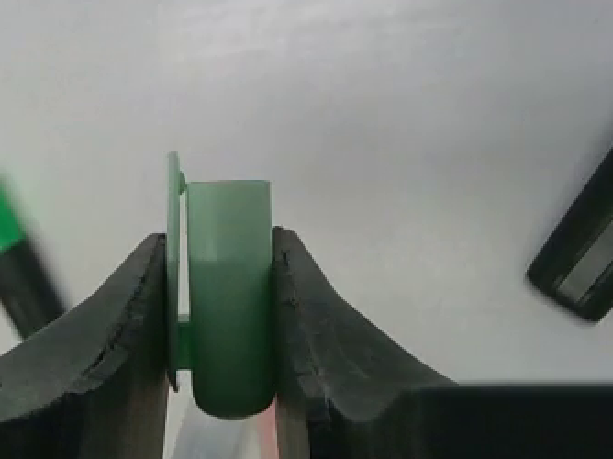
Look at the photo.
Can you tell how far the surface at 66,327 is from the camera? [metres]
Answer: approximately 0.094 metres
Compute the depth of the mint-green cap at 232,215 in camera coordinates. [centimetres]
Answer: approximately 12.6 centimetres
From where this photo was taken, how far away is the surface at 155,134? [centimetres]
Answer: approximately 26.9 centimetres
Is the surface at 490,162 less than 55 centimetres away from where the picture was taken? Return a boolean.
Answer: true
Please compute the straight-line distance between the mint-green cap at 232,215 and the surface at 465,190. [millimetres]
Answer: approximately 118 millimetres
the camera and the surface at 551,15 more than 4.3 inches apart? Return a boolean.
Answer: true
